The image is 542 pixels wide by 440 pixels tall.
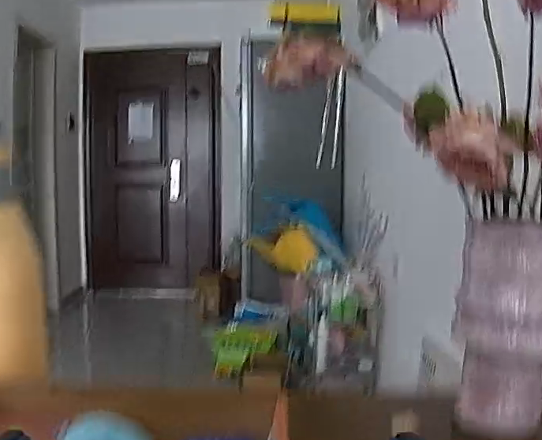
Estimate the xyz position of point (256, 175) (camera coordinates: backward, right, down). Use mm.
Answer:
(-3220, -76, -244)

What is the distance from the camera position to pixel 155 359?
10.591ft

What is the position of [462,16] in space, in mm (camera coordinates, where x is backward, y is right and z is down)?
(-1333, 474, -506)

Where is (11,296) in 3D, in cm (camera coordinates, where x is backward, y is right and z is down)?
(-56.6, -26.9, 7.6)

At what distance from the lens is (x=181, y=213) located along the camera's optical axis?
4.928 metres

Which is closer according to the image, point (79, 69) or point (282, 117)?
point (282, 117)

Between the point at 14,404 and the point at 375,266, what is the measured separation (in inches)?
76.01

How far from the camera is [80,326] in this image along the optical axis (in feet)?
12.814

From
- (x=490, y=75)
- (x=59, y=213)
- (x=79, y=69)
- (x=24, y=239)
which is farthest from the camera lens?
(x=79, y=69)

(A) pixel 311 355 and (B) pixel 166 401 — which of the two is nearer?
(B) pixel 166 401

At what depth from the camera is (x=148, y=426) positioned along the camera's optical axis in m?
0.536

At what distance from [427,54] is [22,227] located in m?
1.367

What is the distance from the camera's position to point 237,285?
410.3 centimetres

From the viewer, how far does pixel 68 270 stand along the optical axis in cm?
455.6

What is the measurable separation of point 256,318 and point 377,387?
41.84 inches

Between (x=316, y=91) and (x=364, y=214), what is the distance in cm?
87.5

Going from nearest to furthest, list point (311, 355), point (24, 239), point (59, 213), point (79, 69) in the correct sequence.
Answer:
1. point (24, 239)
2. point (311, 355)
3. point (59, 213)
4. point (79, 69)

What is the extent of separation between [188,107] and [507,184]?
180.95 inches

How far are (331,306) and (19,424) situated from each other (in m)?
1.665

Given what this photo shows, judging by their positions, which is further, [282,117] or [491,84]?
[282,117]

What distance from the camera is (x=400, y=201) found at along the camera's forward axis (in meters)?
2.022

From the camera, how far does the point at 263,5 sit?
15.760 feet

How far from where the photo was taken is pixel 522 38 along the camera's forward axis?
39.26 inches
